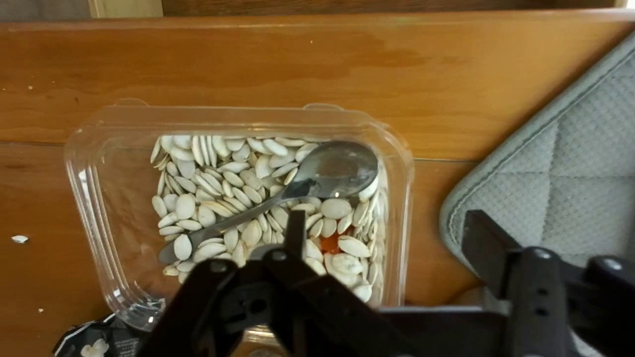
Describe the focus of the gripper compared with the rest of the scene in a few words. Gripper dark and blurry, scene sharper
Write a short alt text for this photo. A spoon rests on pale seeds in a clear plastic container on a wooden surface, with a dark gripper in the foreground.
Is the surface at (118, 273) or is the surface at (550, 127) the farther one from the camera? surface at (118, 273)
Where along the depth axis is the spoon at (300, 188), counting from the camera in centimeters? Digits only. 21.1
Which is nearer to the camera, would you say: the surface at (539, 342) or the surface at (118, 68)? surface at (539, 342)
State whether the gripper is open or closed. The gripper is open, with a wide gap between its two dark fingers.
